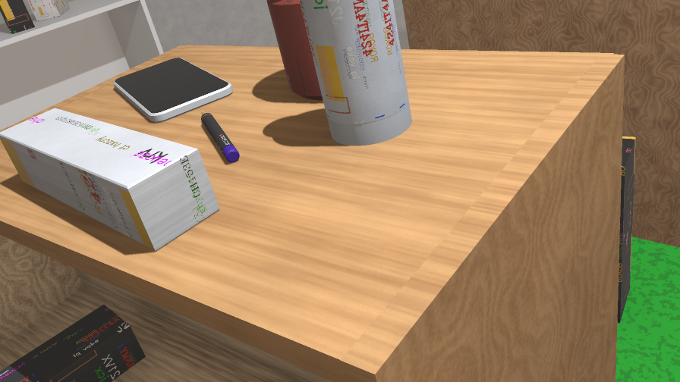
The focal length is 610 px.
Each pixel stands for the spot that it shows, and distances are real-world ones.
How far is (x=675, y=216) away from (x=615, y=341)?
48.5 cm

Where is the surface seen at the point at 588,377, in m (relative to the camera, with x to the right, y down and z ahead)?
(0.196, 0.147, 0.477)

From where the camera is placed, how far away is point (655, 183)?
36.31 inches

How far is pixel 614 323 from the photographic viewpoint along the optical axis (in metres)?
0.522

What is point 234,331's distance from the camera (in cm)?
26.6

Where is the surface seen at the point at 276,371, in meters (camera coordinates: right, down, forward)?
(-0.047, 0.133, 0.448)

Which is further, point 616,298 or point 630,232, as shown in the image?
point 630,232

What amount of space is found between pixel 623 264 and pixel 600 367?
0.564 ft

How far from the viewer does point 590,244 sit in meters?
0.417

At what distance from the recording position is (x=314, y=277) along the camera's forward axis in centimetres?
27.0

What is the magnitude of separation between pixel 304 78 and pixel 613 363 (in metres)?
0.376

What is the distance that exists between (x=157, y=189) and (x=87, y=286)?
0.352 metres

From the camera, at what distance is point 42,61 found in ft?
5.830

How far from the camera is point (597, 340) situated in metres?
0.482

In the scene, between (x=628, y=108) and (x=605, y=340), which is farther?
(x=628, y=108)

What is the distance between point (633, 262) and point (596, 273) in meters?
0.354

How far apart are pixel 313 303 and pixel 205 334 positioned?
0.875 feet

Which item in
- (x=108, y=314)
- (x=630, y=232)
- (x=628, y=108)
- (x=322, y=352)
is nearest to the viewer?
(x=322, y=352)

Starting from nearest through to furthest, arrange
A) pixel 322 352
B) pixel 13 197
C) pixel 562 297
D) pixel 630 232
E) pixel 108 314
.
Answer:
pixel 322 352 → pixel 562 297 → pixel 13 197 → pixel 108 314 → pixel 630 232

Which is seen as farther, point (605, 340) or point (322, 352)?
point (605, 340)

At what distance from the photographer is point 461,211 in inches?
11.46

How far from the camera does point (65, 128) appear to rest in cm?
39.7

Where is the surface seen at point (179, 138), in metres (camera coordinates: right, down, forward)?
(-0.119, -0.039, 0.449)
